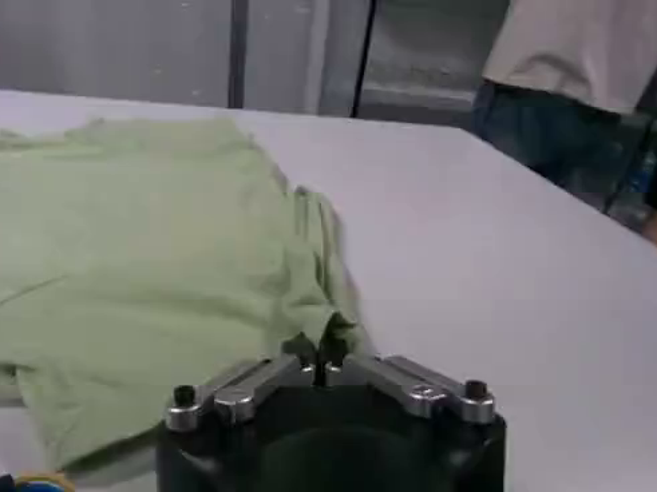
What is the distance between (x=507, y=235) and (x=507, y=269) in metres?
0.059

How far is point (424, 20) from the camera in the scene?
1.650 m

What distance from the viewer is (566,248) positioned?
0.382 metres

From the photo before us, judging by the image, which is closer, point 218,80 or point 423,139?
point 423,139

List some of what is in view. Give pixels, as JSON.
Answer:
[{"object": "bunched hem", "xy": [307, 318]}]

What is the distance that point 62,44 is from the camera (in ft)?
5.272

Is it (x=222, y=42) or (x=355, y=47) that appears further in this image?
(x=222, y=42)

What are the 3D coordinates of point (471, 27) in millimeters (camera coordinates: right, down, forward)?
(533, -816, 1693)

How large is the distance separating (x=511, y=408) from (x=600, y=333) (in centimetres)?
10.8

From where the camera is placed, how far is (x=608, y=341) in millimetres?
280

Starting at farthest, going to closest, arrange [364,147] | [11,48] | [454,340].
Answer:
[11,48] > [364,147] > [454,340]

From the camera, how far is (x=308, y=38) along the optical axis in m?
1.772

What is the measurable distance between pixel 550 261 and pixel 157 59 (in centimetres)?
175.2

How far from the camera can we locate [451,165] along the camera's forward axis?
0.517 m

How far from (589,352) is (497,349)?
0.197ft

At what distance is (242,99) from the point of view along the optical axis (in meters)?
1.842

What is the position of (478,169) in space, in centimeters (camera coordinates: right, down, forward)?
(17.1, -8.8, 51.9)

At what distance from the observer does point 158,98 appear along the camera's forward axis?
69.88 inches
